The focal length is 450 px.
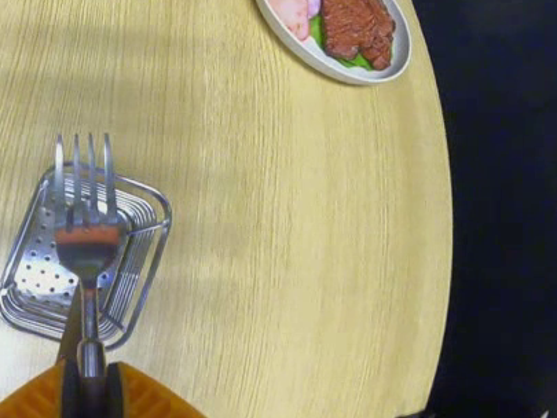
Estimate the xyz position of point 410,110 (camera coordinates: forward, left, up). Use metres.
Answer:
(0.472, -0.152, 0.115)

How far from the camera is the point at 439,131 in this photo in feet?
1.61

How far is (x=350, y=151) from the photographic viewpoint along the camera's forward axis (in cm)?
41.9

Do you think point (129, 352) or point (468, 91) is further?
point (468, 91)

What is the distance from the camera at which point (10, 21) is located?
0.29m

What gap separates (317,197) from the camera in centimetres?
39.3

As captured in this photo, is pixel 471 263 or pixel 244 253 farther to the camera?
pixel 471 263

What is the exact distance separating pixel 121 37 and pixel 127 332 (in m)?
0.27

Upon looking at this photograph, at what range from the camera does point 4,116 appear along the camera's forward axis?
10.96 inches

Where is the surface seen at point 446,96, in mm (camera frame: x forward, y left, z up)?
(552, -234, 155)

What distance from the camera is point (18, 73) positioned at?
288 millimetres

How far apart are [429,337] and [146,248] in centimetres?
31.8

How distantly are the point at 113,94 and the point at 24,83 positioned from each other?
0.07 meters

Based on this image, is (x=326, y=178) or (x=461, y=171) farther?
(x=461, y=171)

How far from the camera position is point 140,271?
31.0 centimetres

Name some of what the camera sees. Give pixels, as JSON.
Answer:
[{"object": "wire cutlery holder", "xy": [40, 292]}]

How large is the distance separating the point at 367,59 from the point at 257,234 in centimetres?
23.5

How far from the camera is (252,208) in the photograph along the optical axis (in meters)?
0.36
